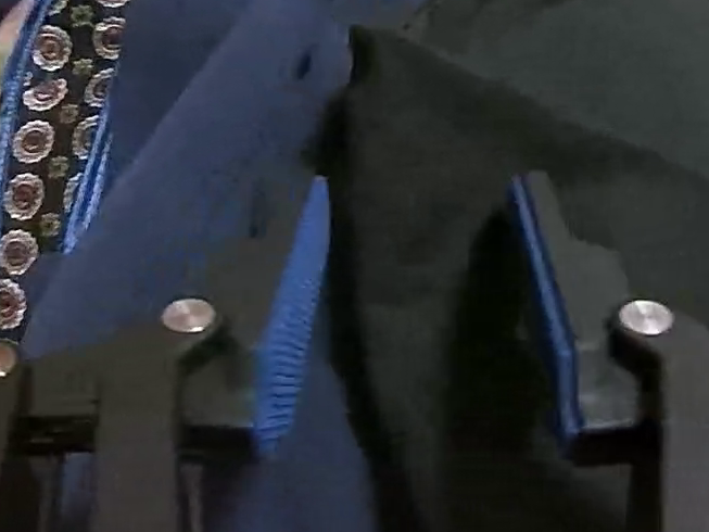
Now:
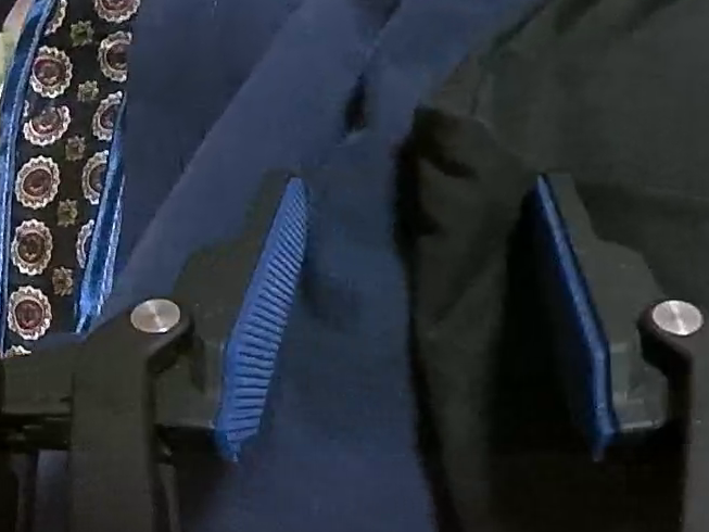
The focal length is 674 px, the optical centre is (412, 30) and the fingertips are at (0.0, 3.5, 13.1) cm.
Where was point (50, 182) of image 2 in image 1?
[45, 142]
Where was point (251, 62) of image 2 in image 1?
[222, 35]
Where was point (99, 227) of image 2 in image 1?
[86, 178]
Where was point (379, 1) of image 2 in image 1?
out of view
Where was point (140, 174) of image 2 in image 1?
[126, 132]
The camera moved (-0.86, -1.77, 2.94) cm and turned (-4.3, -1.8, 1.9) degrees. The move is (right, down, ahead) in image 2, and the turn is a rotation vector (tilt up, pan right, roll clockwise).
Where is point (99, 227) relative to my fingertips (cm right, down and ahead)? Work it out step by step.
In image 1: (86, 178)
Lens distortion: noticeable, but triangulation still works here
With the camera's turn undone = (86, 178) rotated by (4.3, 1.8, -1.9) degrees = (120, 134)
Disparity in y = 134 - 227 = -93 px
Pixels from centre = 134 - 30 = 104 px
Depth = (focal length * move down - pixels from centre * move ahead) / disparity = (674 * (-1.77) - 104 * 2.94) / (-93) = (-1192.98 - 305.76) / (-93) = -1498.74 / (-93) = 16.1 cm
Right of the camera: about -8.4 cm
Down from the camera: about 5.3 cm
Offset = (right, down, depth) - fingertips = (-8.4, 5.3, 16.1) - (0.0, 3.5, 13.1) = (-8.4, 1.8, 3.0) cm
Would closing now pinch that exact spot? no
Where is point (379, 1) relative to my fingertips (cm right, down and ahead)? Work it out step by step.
In image 1: out of view, so can't triangulate
Estimated depth: about 13.7 cm
Right of the camera = (x - centre x) * depth / focal length = (379 - 412) * 13.7 / 674 = -0.7 cm
Down from the camera = (y - centre y) * depth / focal length = (1 - 30) * 13.7 / 674 = -0.6 cm
Offset = (right, down, depth) - fingertips = (-0.7, -0.6, 13.7) - (0.0, 3.5, 13.1) = (-0.7, -4.1, 0.6) cm
Would closing now pinch that exact spot? no
